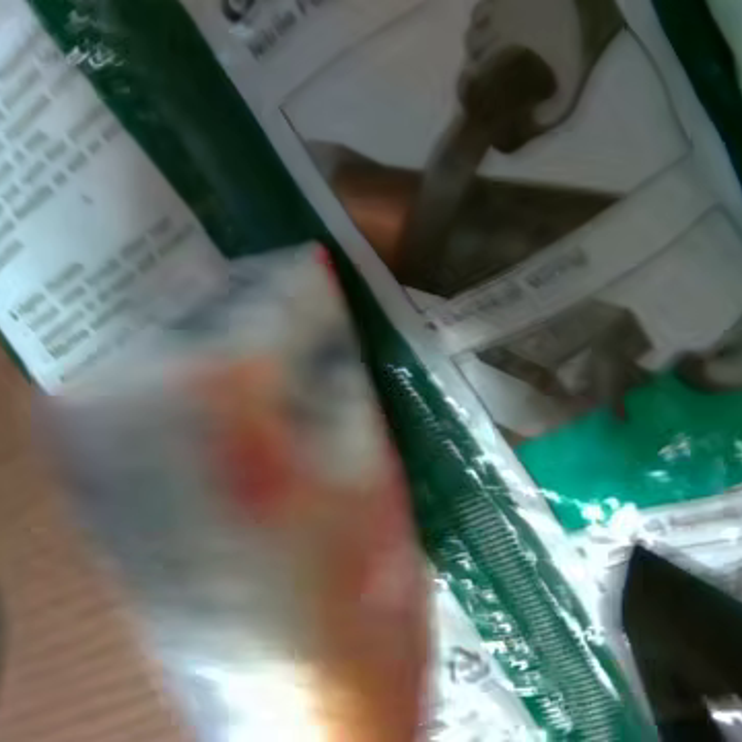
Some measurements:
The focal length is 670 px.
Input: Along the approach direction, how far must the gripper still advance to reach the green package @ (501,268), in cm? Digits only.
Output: 2.4
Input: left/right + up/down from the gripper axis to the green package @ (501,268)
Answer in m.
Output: right 0.031 and up 0.043
